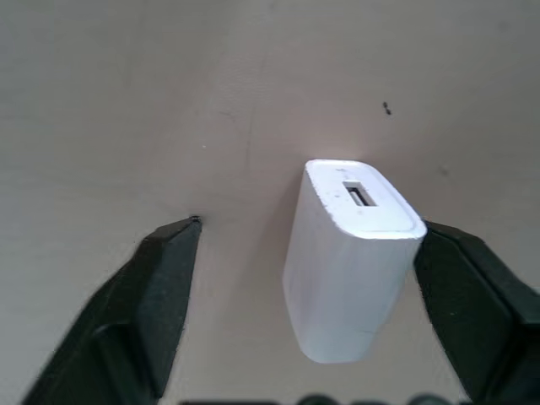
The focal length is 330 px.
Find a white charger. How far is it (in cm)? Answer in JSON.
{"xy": [355, 261], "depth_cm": 7.9}
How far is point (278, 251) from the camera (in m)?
0.123
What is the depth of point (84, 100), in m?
0.087
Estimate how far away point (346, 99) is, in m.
0.097
